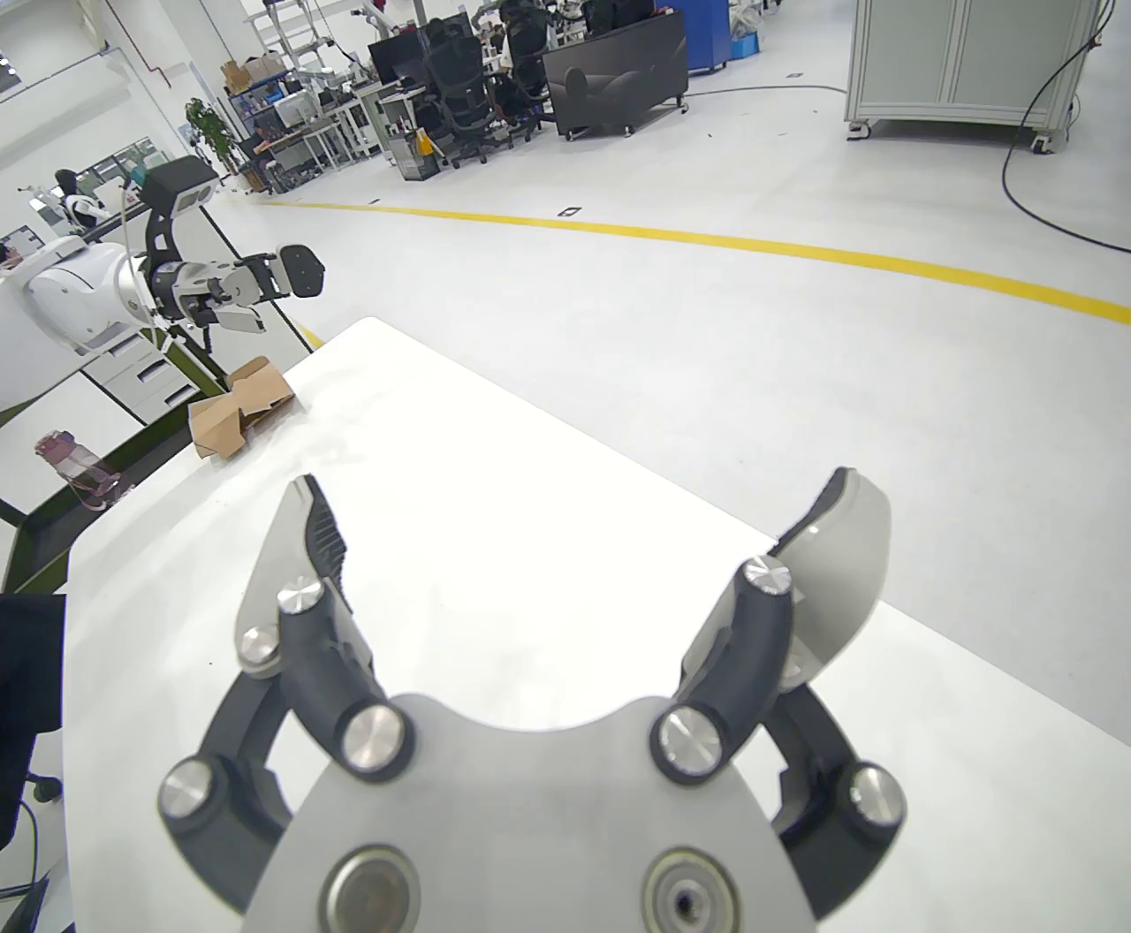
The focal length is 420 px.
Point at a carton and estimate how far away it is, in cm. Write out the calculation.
Location: (217, 422)
Edges: (193, 443), (282, 375)
Size in the image = sqrt((282 - 193)^2 + (443 - 375)^2) = 112 px
Actual size: about 14.9 cm
Depth = focal length * actual size / size in the image = 420 * 14.9 / 112 = 55.9 cm
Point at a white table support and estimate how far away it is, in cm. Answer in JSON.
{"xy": [527, 578], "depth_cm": 34.4}
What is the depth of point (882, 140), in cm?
206.6
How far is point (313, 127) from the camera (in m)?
3.445
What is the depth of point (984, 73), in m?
1.330
